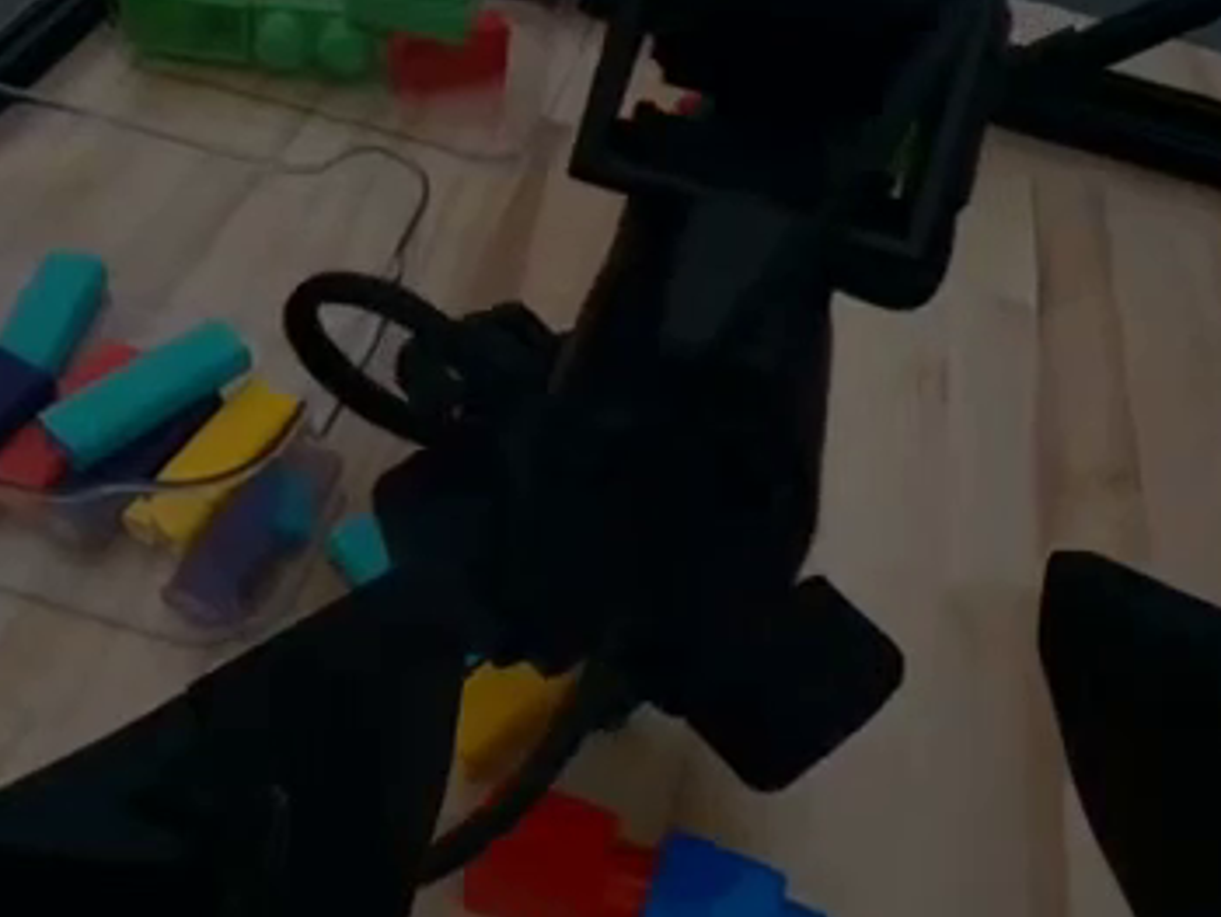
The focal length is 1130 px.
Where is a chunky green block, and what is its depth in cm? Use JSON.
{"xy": [183, 22], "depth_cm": 58.0}
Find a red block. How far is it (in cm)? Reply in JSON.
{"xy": [430, 64], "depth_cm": 60.2}
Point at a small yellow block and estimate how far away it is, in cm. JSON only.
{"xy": [507, 702], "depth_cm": 37.4}
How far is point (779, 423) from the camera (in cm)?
21.0
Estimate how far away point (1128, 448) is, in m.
0.533
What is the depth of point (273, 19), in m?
0.581
